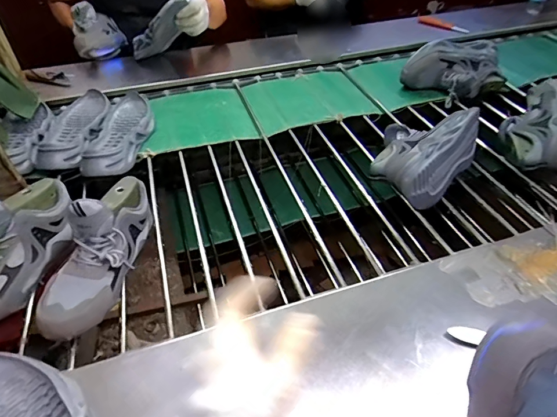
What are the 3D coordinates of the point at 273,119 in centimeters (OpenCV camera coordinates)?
(-1.3, -23.7, 102.4)

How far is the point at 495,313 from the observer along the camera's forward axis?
550mm

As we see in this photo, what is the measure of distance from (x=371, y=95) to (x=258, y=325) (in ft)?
2.615

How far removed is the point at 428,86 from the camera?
1096 millimetres

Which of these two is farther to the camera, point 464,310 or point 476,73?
point 476,73

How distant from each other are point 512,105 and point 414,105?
246 mm

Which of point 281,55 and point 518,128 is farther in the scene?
point 281,55

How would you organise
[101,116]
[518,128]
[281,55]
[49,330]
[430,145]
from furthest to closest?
[281,55]
[101,116]
[518,128]
[430,145]
[49,330]

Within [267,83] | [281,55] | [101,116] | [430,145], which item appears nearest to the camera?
[430,145]

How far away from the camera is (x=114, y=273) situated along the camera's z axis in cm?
60.0

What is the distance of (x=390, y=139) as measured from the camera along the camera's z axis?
899mm

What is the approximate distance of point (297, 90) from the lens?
114.5 cm

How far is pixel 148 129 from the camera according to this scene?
94.7 centimetres

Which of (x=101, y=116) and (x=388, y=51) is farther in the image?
(x=388, y=51)

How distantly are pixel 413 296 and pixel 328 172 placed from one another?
78.1cm

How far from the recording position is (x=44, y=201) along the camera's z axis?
2.139 feet

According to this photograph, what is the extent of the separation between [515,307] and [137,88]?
1021 millimetres

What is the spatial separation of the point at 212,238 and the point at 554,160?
0.865 metres

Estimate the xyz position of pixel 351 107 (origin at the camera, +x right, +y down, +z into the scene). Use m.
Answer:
(0.197, -0.274, 1.039)

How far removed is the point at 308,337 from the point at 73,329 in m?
0.398

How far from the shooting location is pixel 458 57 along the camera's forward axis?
107.5cm

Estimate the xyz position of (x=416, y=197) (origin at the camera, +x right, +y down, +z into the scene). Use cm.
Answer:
(26.5, -2.2, 73.6)

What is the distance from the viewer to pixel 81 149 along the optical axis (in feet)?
2.820
